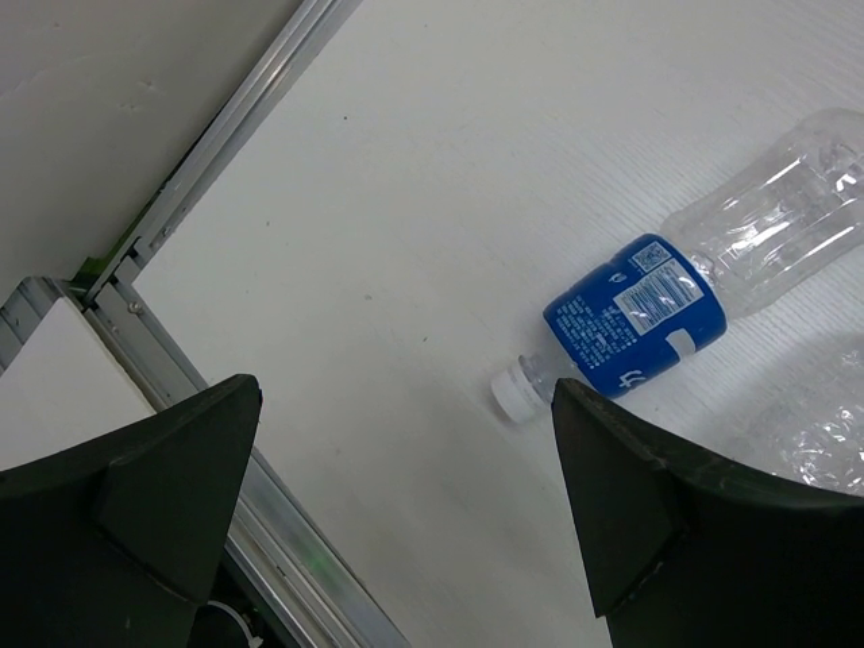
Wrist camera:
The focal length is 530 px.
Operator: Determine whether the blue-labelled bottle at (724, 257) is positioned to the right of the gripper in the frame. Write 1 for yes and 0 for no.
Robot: 1
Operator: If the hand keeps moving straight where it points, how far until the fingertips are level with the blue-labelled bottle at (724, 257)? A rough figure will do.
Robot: 13 centimeters
